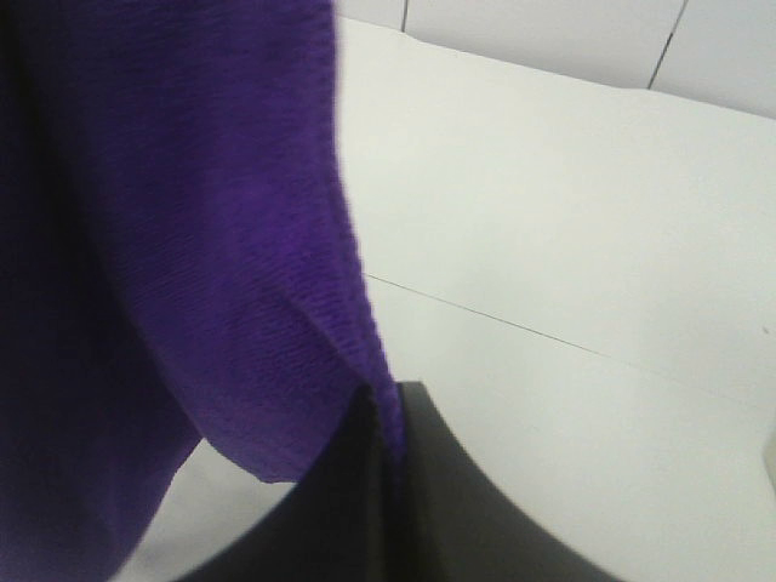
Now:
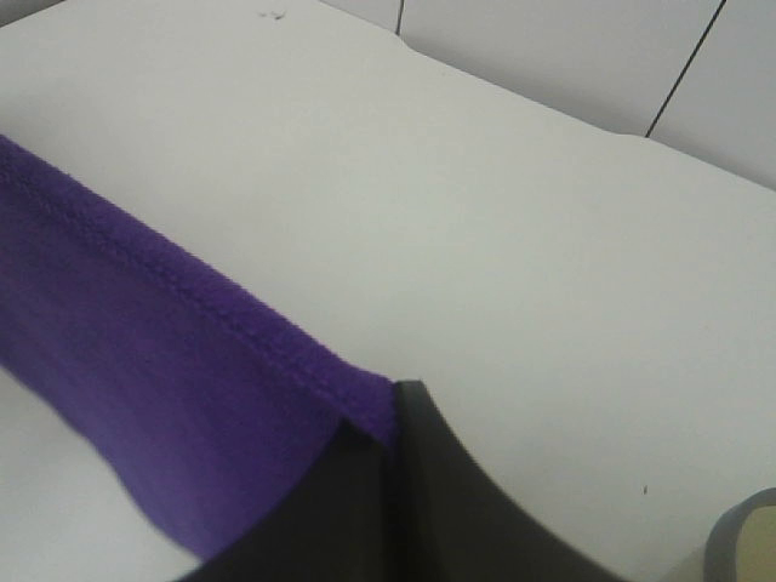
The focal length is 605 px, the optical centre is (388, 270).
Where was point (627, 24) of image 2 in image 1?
out of view
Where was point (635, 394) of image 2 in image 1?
out of view
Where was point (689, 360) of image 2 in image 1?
out of view
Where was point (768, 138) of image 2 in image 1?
out of view
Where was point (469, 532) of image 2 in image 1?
on the gripper
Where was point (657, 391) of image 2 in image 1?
out of view
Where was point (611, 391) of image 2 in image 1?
out of view
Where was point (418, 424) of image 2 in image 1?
on the gripper
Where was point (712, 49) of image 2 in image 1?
out of view
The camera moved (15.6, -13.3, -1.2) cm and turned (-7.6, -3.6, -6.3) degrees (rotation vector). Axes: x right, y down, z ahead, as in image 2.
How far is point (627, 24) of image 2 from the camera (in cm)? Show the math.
Match in image 1: out of view, so can't triangulate
Depth by eye ≈ 57.0 cm
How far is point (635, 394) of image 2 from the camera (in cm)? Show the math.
Match in image 1: out of view, so can't triangulate
Depth by eye ≈ 43.6 cm
